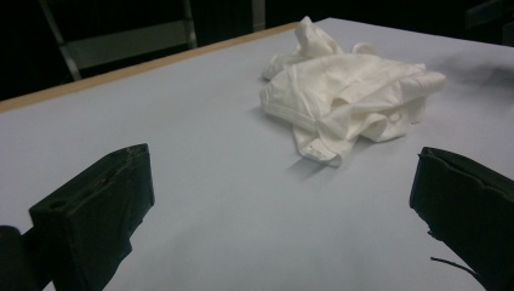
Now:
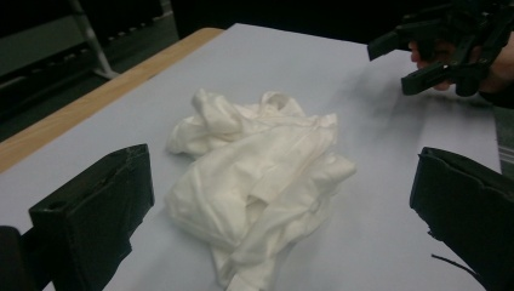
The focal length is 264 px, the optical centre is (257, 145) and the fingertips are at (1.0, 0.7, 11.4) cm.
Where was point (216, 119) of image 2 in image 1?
[315, 40]
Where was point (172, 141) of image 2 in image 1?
[270, 66]
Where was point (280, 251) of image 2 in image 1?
[359, 137]
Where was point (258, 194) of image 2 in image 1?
[344, 97]
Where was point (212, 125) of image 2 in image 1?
[311, 44]
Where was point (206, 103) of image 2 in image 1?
[309, 27]
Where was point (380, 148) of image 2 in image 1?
[467, 104]
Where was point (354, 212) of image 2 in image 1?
[434, 138]
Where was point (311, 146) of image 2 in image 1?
[399, 72]
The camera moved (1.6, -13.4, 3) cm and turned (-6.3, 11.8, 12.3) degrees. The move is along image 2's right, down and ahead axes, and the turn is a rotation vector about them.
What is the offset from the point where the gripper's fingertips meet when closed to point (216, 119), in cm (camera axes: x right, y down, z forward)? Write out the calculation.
Same point in image 1: (315, 40)
Lens distortion: small
With the camera's turn undone = (315, 40) rotated by (6.3, -11.8, -12.3) degrees = (234, 2)
Disparity in y = 2 - 119 = -117 px
Pixels from centre = 2 - 145 = -143 px
Depth = (focal length · move down - pixels from centre · move ahead) / disparity = (264 · (-13.4) - (-143) · 3) / (-117) = (-3537.6 - (-429)) / (-117) = -3108.6 / (-117) = 26.6 cm
Right of the camera = (x - centre x) · depth / focal length = (216 - 257) · 26.6 / 264 = -4.1 cm
Down from the camera = (y - centre y) · depth / focal length = (119 - 145) · 26.6 / 264 = -2.6 cm
From the fingertips = (right, down, depth) - fingertips = (-4.1, -2.6, 26.6) - (1.0, 0.7, 11.4) = (-5.1, -3.3, 15.2) cm
Would closing now pinch that exact spot? no
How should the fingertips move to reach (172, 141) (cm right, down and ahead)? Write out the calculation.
Same point in image 1: (270, 66)
Lens distortion: small
With the camera's turn undone = (270, 66) rotated by (6.3, -11.8, -12.3) degrees = (193, 36)
Disparity in y = 36 - 141 = -105 px
Pixels from centre = 36 - 145 = -109 px
Depth = (focal length · move down - pixels from centre · move ahead) / disparity = (264 · (-13.4) - (-109) · 3) / (-105) = (-3537.6 - (-327)) / (-105) = -3210.6 / (-105) = 30.6 cm
Right of the camera = (x - centre x) · depth / focal length = (172 - 257) · 30.6 / 264 = -9.9 cm
Down from the camera = (y - centre y) · depth / focal length = (141 - 145) · 30.6 / 264 = -0.5 cm
From the fingertips = (right, down, depth) - fingertips = (-9.9, -0.5, 30.6) - (1.0, 0.7, 11.4) = (-10.9, -1.2, 19.2) cm
Would closing now pinch that exact spot? no
